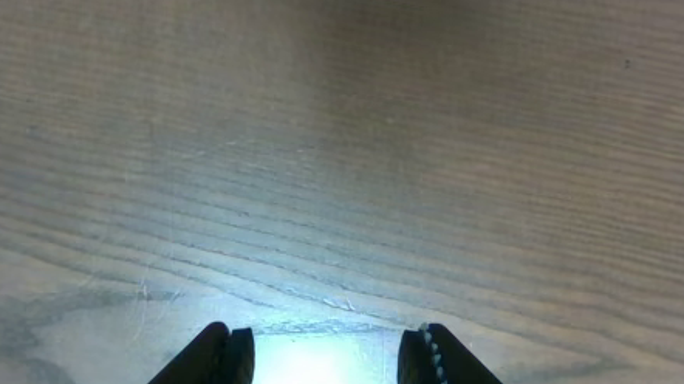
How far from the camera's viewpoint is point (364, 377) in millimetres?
248

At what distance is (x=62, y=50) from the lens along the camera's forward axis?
0.228 metres

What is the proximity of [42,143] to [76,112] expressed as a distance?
22 mm

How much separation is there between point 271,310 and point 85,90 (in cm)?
13.6

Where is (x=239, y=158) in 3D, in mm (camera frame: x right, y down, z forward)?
(-49, -16, 236)

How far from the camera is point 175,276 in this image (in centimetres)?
23.9

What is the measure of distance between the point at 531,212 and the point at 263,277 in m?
0.132

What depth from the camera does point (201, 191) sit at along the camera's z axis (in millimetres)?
236

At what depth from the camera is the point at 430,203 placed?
242 mm

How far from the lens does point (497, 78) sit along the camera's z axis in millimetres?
239

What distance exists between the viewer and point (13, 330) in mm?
238

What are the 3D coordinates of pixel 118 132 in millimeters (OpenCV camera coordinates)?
(-105, -28, 232)

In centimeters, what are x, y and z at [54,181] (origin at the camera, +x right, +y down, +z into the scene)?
(-13.6, -0.5, 23.3)

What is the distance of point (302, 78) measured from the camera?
234 mm

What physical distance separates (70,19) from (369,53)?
0.460ft

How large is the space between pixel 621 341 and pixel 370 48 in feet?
0.619

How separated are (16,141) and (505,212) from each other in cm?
23.5

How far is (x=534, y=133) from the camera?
242 mm
